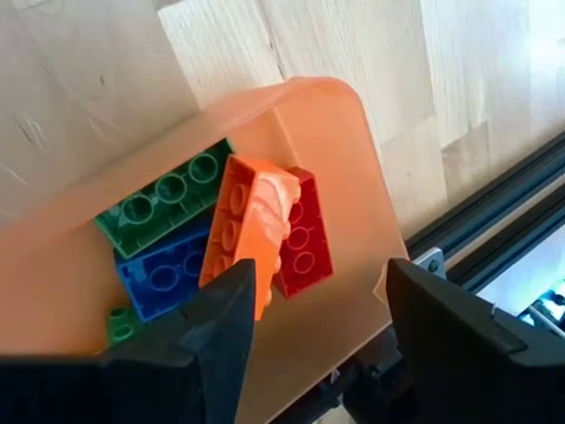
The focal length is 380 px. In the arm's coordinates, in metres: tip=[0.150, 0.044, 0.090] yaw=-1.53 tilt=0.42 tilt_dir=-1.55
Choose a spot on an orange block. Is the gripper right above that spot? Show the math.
Orange block: pixel (259, 193)
Going straight down, the gripper lands at: (268, 218)
Error right in the image ≈ -0.004 m
Error up in the image ≈ 0.011 m
Image right, in the arm's axes = (cos(yaw), sin(yaw)) = (cos(-1.53), sin(-1.53)) = (0.041, -0.999)
Image up, in the arm's axes = (-sin(yaw), cos(yaw)) = (0.999, 0.041)
Move = error right × image right + error up × image up = -0.004 × (0.041, -0.999) + 0.011 × (0.999, 0.041) = (0.011, 0.004) m
New position = tip + move = (0.150, 0.044) + (0.011, 0.004) = (0.161, 0.048) m
Length of the move = √(0.011² + 0.004²) = 0.012 m
Lined up (within 0.02 m)? 0.012 < 0.02, so yes
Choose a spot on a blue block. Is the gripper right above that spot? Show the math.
Blue block: pixel (159, 275)
Going straight down, the gripper lands at: (268, 218)
Error right in the image ≈ -0.041 m
Error up in the image ≈ -0.031 m
Image right, in the arm's axes = (cos(yaw), sin(yaw)) = (cos(-1.53), sin(-1.53)) = (0.041, -0.999)
Image up, in the arm's axes = (-sin(yaw), cos(yaw)) = (0.999, 0.041)
Move = error right × image right + error up × image up = -0.041 × (0.041, -0.999) + (-0.031) × (0.999, 0.041) = (-0.033, 0.040) m
New position = tip + move = (0.150, 0.044) + (-0.033, 0.040) = (0.117, 0.084) m
Length of the move = √((-0.033)² + 0.040²) = 0.052 m
Lined up (within 0.02 m)? 0.052 ≥ 0.02, so no
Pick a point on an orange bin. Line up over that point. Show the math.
Orange bin: pixel (18, 298)
Going straight down, the gripper lands at: (268, 218)
Error right in the image ≈ -0.101 m
Error up in the image ≈ -0.040 m
Image right, in the arm's axes = (cos(yaw), sin(yaw)) = (cos(-1.53), sin(-1.53)) = (0.041, -0.999)
Image up, in the arm's axes = (-sin(yaw), cos(yaw)) = (0.999, 0.041)
Move = error right × image right + error up × image up = -0.101 × (0.041, -0.999) + (-0.040) × (0.999, 0.041) = (-0.044, 0.099) m
New position = tip + move = (0.150, 0.044) + (-0.044, 0.099) = (0.106, 0.143) m
Length of the move = √((-0.044)² + 0.099²) = 0.108 m
Lined up before the move (within 0.02 m)? 0.108 ≥ 0.02, so no
